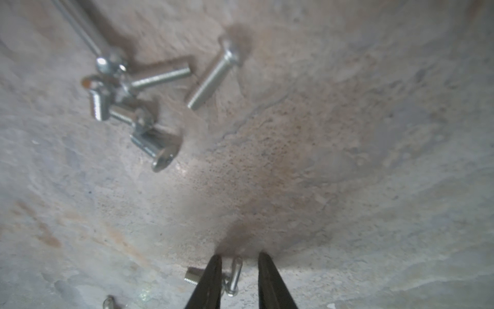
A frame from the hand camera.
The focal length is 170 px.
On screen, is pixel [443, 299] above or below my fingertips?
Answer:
In the photo, pixel [443, 299] is below the fingertips.
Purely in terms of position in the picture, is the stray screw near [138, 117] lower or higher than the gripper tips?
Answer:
The stray screw near [138, 117] is higher in the picture.
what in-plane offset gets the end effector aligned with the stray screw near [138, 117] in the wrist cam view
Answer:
It needs 3.6 cm left and 7.4 cm up.
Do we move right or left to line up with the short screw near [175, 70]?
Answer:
Left.
